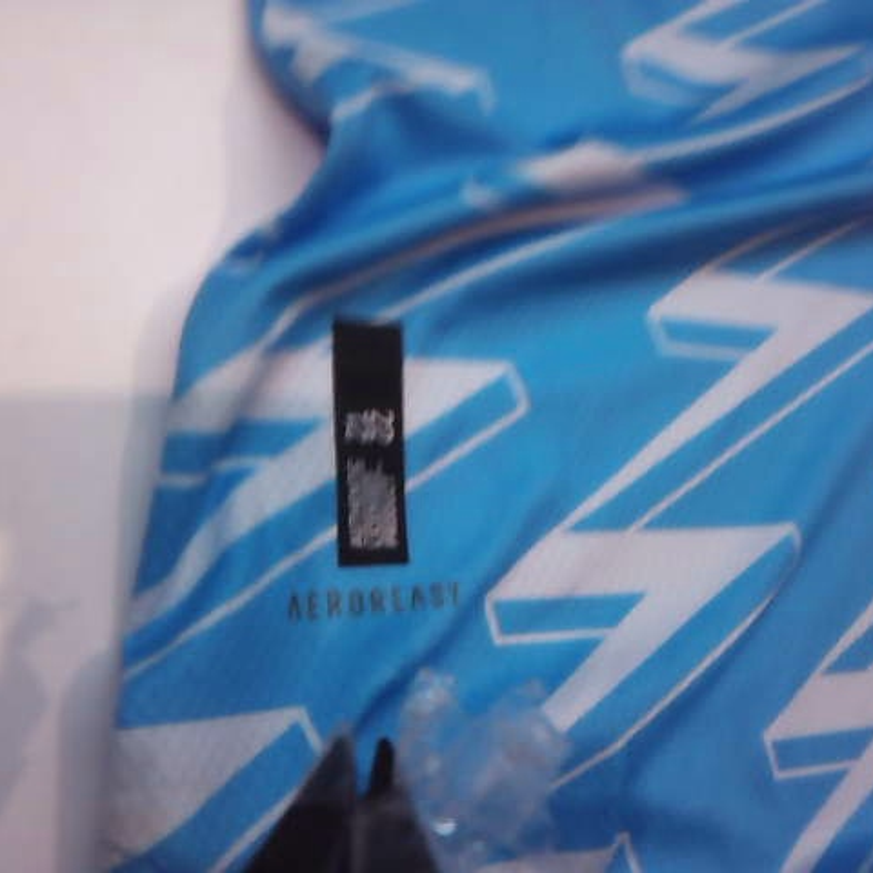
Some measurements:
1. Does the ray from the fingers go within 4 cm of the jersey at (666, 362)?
No
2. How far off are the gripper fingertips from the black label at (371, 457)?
Around 8.8 cm to the black label at (371, 457).
